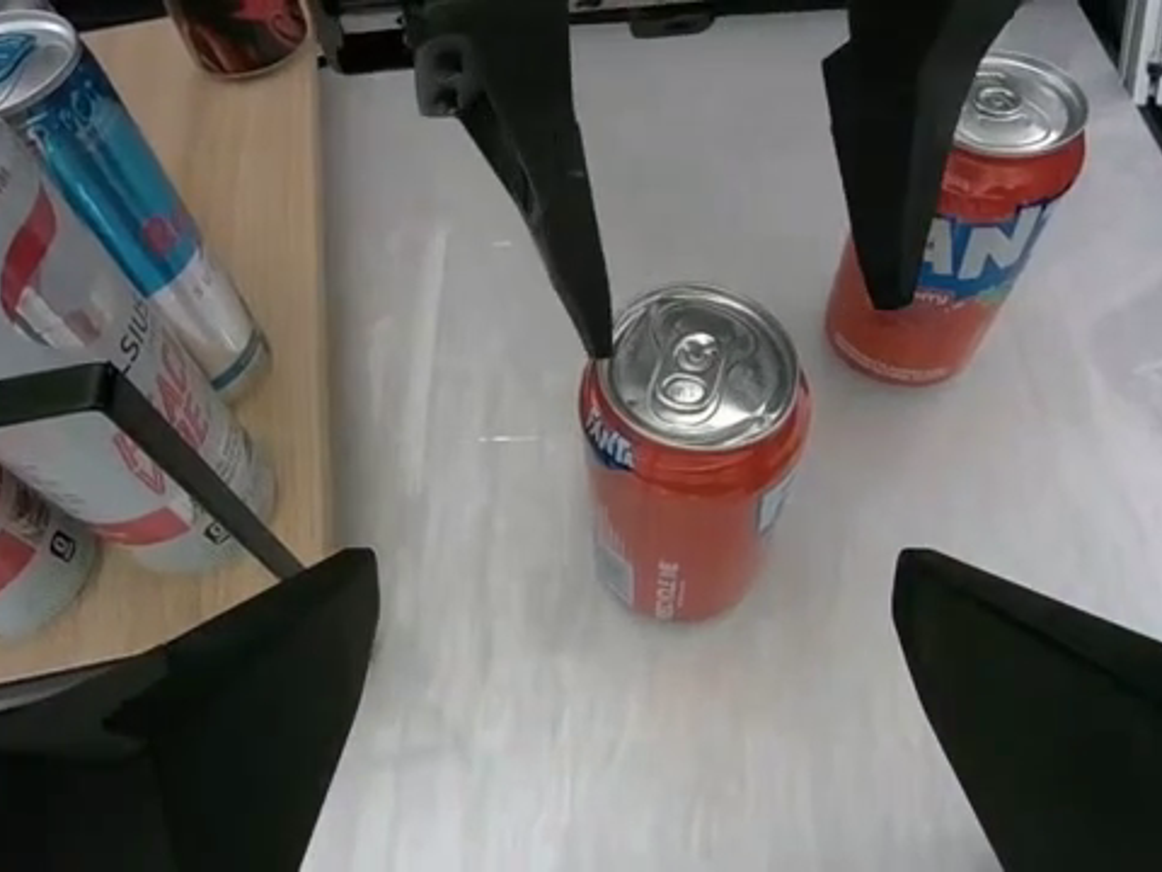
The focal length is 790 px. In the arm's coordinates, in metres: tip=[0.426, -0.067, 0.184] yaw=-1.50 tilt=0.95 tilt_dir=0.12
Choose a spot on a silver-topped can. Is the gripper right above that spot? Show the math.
Silver-topped can: at (13, 56)
Spot straight below the gripper: (625, 813)
Error right in the image ≈ -0.158 m
Error up in the image ≈ 0.161 m
Image right, in the arm's axes = (cos(yaw), sin(yaw)) = (cos(-1.50), sin(-1.50)) = (0.071, -0.997)
Image up, in the arm's axes = (-sin(yaw), cos(yaw)) = (0.997, 0.071)
Move = error right × image right + error up × image up = -0.158 × (0.071, -0.997) + 0.161 × (0.997, 0.071) = (0.149, 0.169) m
Target = tip + move = (0.426, -0.067) + (0.149, 0.169) = (0.575, 0.102) m
Length of the move = √(0.149² + 0.169²) = 0.225 m
Lined up (within 0.02 m)? 0.225 ≥ 0.02, so no
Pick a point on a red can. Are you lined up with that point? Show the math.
Red can: at (691, 403)
Spot straight below the gripper: (625, 813)
Error right in the image ≈ 0.020 m
Error up in the image ≈ 0.076 m
Image right, in the arm's axes = (cos(yaw), sin(yaw)) = (cos(-1.50), sin(-1.50)) = (0.071, -0.997)
Image up, in the arm's axes = (-sin(yaw), cos(yaw)) = (0.997, 0.071)
Move = error right × image right + error up × image up = 0.020 × (0.071, -0.997) + 0.076 × (0.997, 0.071) = (0.077, -0.015) m
Target = tip + move = (0.426, -0.067) + (0.077, -0.015) = (0.503, -0.082) m
Length of the move = √(0.077² + (-0.015)²) = 0.078 m
Lined up (within 0.02 m)? 0.078 ≥ 0.02, so no
